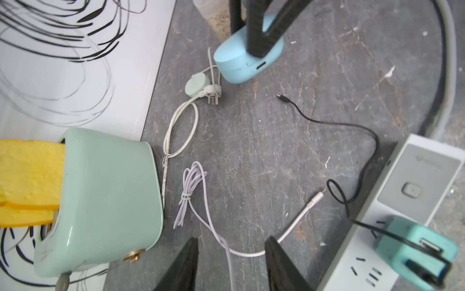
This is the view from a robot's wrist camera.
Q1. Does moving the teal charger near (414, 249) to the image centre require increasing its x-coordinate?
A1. No

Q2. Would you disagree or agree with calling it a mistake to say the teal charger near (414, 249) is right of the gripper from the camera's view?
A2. Disagree

